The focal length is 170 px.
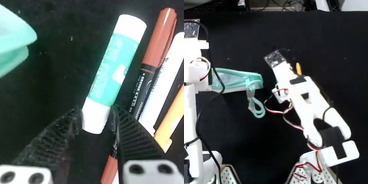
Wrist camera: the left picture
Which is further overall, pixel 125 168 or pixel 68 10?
pixel 68 10

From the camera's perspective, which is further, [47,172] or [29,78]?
[29,78]

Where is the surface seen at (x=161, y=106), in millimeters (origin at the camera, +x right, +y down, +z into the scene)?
(50, 10, 124)

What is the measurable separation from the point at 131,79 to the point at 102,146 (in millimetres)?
57

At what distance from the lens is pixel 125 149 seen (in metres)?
0.089

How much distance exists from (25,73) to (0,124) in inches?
1.67

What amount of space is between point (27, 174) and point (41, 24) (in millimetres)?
95

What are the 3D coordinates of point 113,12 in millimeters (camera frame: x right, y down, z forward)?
(15, -56, 123)

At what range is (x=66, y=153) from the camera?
3.81 inches

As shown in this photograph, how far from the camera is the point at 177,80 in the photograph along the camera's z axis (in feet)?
0.436

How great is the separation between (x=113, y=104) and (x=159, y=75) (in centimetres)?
3.8

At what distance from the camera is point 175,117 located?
128 millimetres

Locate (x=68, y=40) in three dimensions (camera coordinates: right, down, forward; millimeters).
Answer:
(-17, -37, 125)

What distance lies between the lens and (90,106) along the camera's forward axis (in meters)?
0.117

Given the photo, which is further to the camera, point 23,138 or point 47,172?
point 23,138

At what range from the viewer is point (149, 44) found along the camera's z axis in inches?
4.62

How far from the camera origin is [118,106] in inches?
4.57

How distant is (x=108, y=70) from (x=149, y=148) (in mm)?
52

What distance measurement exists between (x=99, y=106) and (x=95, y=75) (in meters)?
0.026

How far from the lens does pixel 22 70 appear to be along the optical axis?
0.418 ft

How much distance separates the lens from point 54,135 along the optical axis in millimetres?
101
